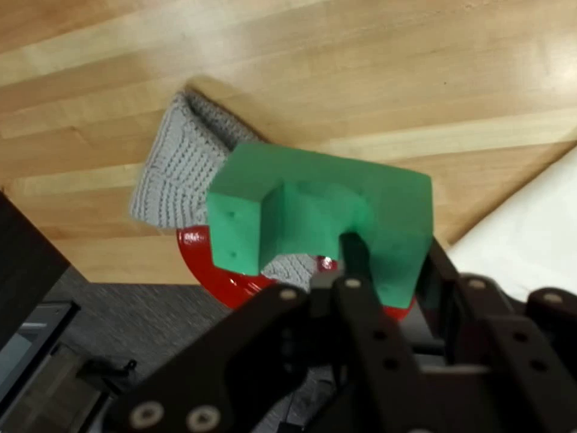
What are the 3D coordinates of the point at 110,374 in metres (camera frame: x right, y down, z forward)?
(-1.304, 1.161, 3.315)

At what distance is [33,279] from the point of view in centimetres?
82.9

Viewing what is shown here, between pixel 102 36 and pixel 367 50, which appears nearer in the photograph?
pixel 367 50

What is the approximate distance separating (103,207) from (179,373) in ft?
1.550

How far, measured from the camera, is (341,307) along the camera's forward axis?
0.111 m

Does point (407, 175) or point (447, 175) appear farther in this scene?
point (447, 175)

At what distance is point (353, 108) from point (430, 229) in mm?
207

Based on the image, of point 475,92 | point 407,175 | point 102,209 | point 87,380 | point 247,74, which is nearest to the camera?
point 407,175

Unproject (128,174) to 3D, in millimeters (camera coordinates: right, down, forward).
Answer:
(-164, -44, 465)

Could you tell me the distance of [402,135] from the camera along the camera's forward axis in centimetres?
33.4

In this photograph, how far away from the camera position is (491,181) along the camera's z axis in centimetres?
33.7

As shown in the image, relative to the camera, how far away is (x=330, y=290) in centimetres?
13.0

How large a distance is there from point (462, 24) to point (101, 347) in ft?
11.405

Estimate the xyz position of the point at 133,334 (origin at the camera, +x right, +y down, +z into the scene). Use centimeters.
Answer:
(-100.6, 76.6, 292.7)

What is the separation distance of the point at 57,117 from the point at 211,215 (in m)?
0.356

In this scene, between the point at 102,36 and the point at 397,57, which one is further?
the point at 102,36

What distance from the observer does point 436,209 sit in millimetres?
372

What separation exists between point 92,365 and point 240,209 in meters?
3.749

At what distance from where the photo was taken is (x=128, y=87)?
0.386 meters

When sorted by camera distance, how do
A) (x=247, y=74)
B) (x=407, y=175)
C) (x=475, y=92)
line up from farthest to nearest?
(x=247, y=74)
(x=475, y=92)
(x=407, y=175)

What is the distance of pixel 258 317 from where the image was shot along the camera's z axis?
0.108 m

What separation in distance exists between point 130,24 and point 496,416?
356 millimetres

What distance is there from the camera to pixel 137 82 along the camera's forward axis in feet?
1.244
